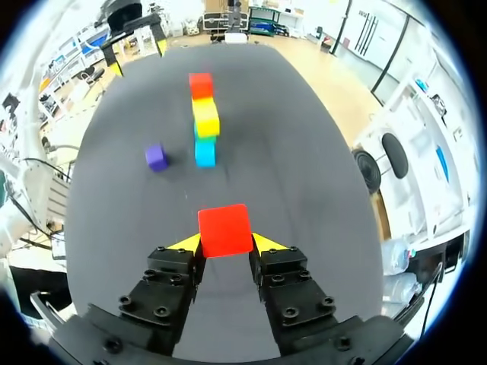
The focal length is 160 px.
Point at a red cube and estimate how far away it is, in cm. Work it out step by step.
Pixel: (225, 230)
Endpoints: (200, 235), (250, 227)
Span in pixels = √((250 - 200)² + (235 - 227)²) = 51 px
Actual span ≈ 3.2 cm
Distance = focal length · actual span / span in pixels = 160 · 3.2 / 51 = 10.0 cm
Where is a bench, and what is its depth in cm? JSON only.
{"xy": [304, 151], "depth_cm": 29.1}
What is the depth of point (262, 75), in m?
0.40
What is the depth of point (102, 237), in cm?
20.3
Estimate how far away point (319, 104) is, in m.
0.36
